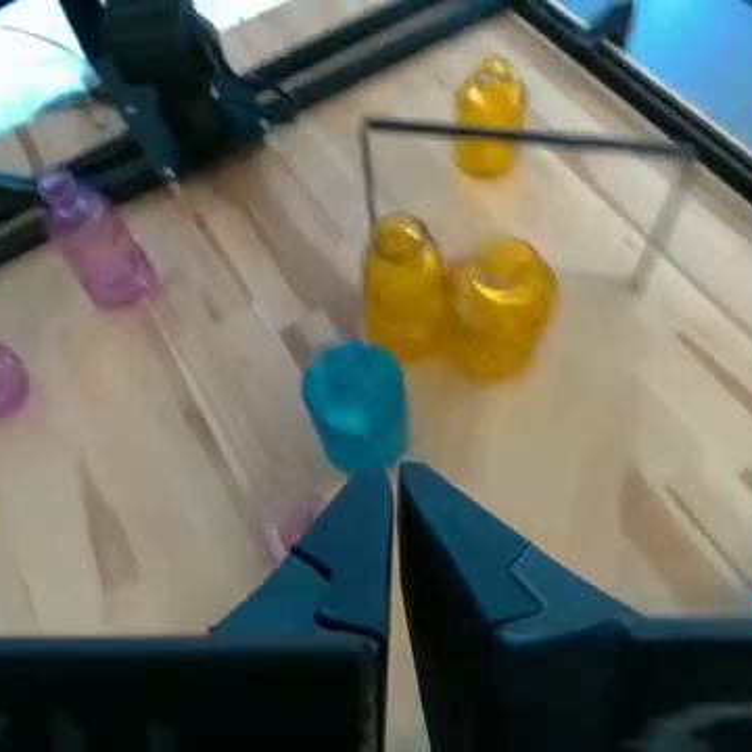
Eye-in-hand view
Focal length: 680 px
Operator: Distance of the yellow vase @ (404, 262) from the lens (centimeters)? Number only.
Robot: 42.5
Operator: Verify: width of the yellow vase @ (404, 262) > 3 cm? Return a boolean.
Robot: true
